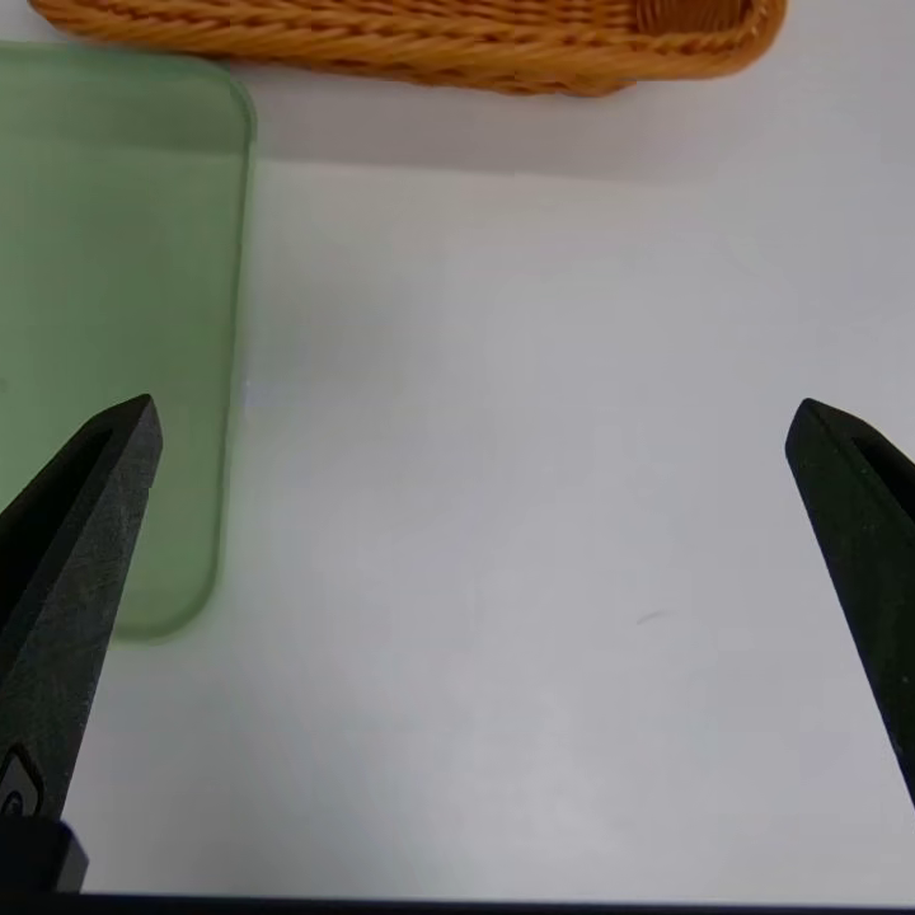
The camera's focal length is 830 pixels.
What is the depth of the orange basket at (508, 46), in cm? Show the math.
Physical size ≈ 22.8 cm
Opposite edges: (162, 48), (765, 48)
Size in pixels = 765 - 162 = 603 px
Depth = focal length × physical size / size in pixels = 830 × 22.8 / 603 = 31.4 cm
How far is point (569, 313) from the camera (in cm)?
39.3
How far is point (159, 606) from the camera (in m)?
0.373
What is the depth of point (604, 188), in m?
0.399
